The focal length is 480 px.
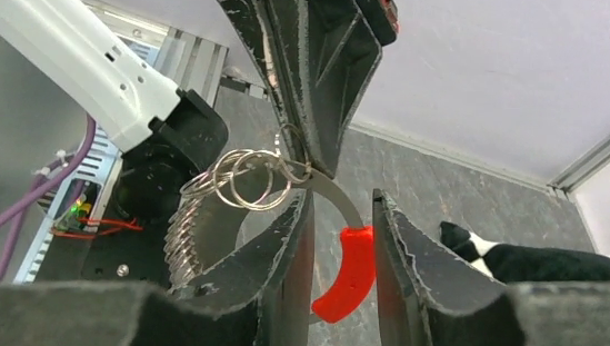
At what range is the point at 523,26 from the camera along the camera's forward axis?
0.69 meters

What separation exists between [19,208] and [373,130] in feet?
1.66

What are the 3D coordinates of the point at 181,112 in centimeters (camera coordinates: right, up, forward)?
(-11.0, 5.5, 44.1)

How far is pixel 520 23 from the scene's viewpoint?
27.07 inches

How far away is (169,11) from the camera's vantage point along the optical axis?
27.87 inches

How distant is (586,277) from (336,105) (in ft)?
1.61

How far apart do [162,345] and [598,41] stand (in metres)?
0.84

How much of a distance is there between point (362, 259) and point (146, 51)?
1.889ft

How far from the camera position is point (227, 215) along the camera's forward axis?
19.9cm

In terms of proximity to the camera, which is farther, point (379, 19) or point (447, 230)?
point (447, 230)

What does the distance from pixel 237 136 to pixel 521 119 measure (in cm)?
51.7

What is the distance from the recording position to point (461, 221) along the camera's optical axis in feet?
2.38

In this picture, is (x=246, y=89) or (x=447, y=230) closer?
(x=447, y=230)

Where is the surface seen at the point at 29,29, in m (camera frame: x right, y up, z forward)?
(-0.207, 0.109, 0.374)

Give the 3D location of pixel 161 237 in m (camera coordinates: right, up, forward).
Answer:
(-0.145, -0.065, 0.511)

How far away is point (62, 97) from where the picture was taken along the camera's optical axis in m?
0.58

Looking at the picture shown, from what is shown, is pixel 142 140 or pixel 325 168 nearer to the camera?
pixel 325 168

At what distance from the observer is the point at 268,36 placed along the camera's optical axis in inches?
7.64

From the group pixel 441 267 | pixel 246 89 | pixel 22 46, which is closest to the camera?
pixel 441 267

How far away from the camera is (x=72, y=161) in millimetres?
505

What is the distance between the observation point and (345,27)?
0.708ft

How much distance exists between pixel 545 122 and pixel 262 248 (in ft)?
2.85

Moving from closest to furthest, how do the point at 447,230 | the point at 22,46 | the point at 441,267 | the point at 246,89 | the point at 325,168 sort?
the point at 441,267
the point at 325,168
the point at 22,46
the point at 447,230
the point at 246,89
